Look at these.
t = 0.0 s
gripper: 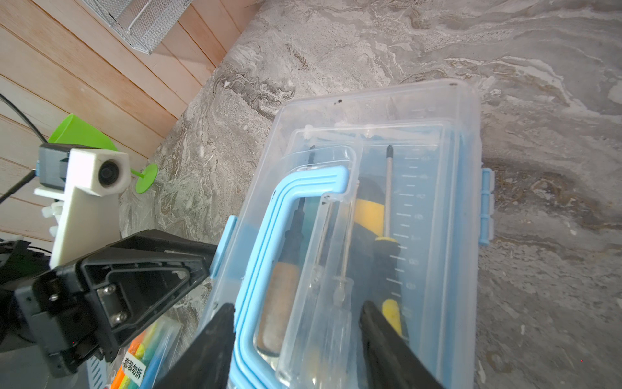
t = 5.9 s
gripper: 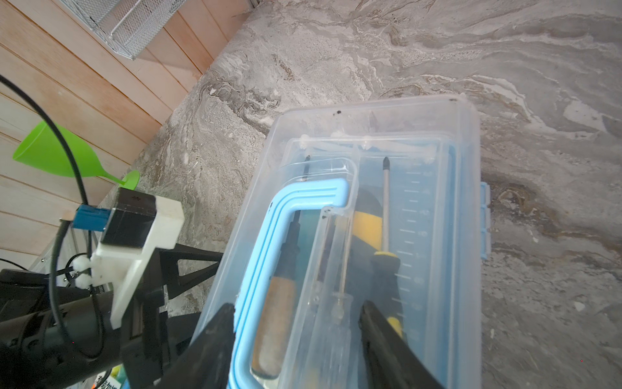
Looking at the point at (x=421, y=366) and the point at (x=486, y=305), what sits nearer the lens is the point at (x=421, y=366).
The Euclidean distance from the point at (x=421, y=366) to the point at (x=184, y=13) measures 78.1 cm.
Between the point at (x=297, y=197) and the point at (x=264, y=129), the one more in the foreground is the point at (x=297, y=197).
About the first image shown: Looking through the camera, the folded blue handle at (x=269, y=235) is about 14.0 cm away.
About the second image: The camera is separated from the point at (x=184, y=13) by 57.5 cm.
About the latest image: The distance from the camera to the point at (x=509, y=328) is 16.4 cm.
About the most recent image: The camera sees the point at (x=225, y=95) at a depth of 48.9 cm.
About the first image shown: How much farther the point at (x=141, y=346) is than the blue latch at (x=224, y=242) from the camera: 11.8 cm.
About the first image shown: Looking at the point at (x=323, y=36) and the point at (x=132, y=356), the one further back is the point at (x=323, y=36).
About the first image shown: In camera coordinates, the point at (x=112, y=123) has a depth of 54.9 cm.
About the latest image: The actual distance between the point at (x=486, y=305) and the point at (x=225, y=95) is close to 52.7 cm.
